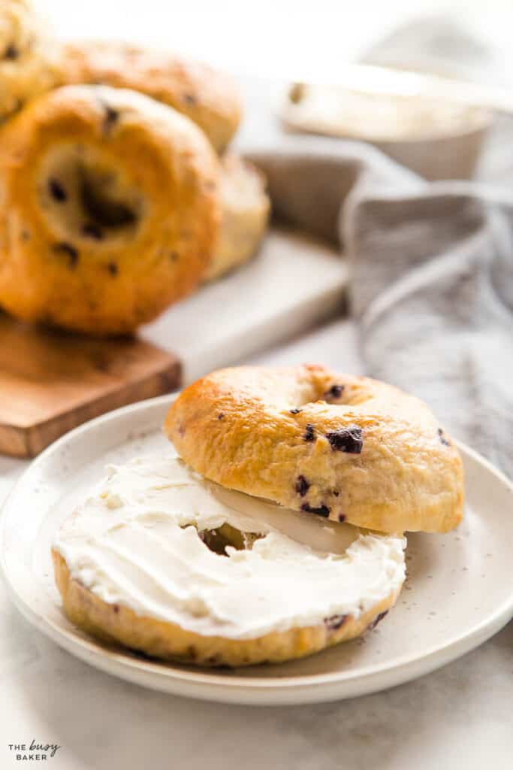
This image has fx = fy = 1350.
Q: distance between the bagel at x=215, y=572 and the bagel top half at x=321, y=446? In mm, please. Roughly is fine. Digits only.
55
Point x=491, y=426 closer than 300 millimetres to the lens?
No
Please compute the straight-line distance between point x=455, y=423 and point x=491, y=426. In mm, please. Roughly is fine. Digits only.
17
